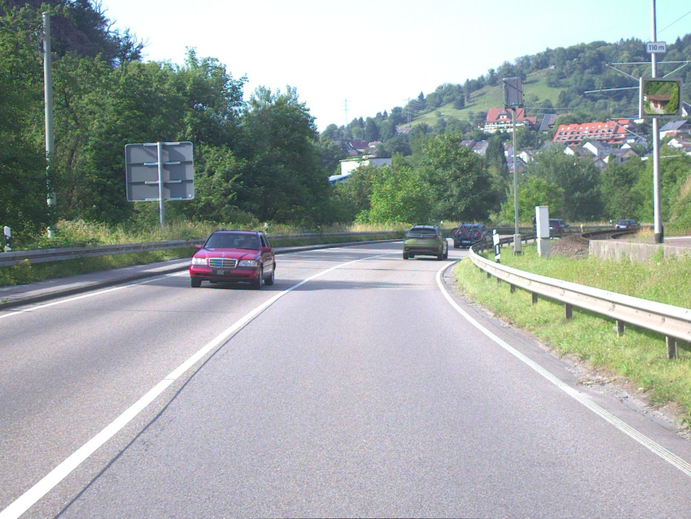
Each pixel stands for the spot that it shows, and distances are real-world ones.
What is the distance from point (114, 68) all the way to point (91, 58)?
1.13m

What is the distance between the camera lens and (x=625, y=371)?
585 inches

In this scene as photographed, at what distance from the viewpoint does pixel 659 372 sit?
14.0m

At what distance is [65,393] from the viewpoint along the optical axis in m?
13.0

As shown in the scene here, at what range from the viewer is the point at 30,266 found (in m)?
33.3

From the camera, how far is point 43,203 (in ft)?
133

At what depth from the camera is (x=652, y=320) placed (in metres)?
15.7

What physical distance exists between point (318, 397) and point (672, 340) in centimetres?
472

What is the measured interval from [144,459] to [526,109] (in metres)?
42.4

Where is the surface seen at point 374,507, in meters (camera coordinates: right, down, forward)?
(0.16, 1.33, 8.03)

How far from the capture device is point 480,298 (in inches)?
1199

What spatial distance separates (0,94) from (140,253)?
9.03 metres

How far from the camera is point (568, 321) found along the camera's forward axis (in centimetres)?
2090

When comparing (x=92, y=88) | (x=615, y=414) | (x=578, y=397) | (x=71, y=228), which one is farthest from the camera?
(x=92, y=88)

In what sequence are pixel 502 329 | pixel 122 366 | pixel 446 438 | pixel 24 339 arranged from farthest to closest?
pixel 502 329, pixel 24 339, pixel 122 366, pixel 446 438

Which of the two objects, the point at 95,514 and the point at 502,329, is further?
the point at 502,329

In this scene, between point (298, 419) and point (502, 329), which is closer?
point (298, 419)

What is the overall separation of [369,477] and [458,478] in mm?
538

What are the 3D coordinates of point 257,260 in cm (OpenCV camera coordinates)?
(-218, 3, 3663)

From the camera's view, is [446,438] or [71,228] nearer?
[446,438]

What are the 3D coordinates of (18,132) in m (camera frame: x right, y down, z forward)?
(-8.02, -3.07, 36.34)

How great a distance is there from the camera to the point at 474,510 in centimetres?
798

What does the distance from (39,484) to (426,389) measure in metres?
5.76
